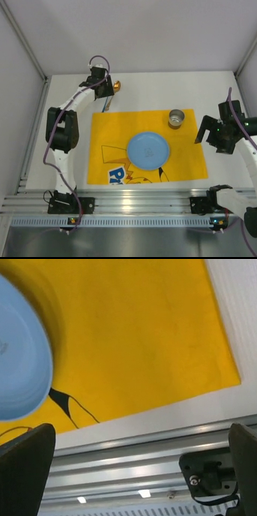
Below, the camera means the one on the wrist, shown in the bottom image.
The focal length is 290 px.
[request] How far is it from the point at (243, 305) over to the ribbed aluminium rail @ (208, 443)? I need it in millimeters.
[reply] 167 mm
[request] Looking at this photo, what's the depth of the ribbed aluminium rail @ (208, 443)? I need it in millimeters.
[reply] 349 mm
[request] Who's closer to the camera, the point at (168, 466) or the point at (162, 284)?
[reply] the point at (162, 284)
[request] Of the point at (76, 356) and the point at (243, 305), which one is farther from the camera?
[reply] the point at (76, 356)
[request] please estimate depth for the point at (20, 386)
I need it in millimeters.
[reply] 375 mm
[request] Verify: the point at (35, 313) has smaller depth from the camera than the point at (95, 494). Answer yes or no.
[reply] yes
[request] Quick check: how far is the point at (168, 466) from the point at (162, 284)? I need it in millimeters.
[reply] 234 mm
